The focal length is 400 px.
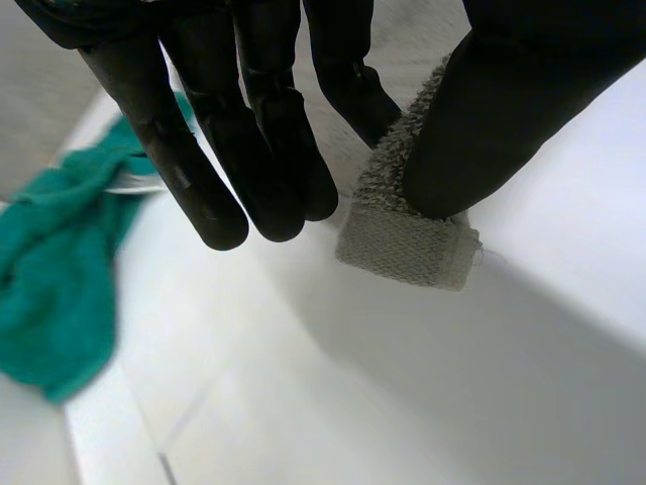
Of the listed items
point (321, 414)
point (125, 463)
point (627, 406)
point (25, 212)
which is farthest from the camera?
point (25, 212)

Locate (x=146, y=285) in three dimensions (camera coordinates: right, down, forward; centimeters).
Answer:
(-15.0, 3.4, 33.5)

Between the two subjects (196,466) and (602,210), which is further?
(196,466)

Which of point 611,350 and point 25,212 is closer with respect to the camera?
point 611,350

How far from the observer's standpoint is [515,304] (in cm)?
17.3

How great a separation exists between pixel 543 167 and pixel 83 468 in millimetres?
379

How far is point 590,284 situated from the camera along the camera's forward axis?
16.0 cm

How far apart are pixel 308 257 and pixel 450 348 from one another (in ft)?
0.327

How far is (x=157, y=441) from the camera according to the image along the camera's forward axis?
0.920ft

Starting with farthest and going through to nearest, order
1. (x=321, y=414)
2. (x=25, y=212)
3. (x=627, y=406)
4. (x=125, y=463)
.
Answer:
1. (x=25, y=212)
2. (x=125, y=463)
3. (x=321, y=414)
4. (x=627, y=406)

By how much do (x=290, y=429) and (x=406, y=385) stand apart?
0.077 meters

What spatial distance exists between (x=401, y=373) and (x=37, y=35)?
640 mm

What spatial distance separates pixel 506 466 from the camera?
163 mm

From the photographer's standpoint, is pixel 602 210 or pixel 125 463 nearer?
pixel 602 210

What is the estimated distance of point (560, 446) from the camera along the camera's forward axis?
0.511 feet

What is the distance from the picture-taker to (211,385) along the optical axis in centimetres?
26.5

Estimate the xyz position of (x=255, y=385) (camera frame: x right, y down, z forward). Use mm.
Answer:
(-42, 86, 243)

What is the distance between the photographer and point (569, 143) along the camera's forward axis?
182mm

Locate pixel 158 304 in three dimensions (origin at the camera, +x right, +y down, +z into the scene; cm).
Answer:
(-13.3, 4.7, 31.7)

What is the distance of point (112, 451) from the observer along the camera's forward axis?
0.306m

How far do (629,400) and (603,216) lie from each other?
2.88 inches

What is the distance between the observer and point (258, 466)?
0.233 m

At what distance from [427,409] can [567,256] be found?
0.092m
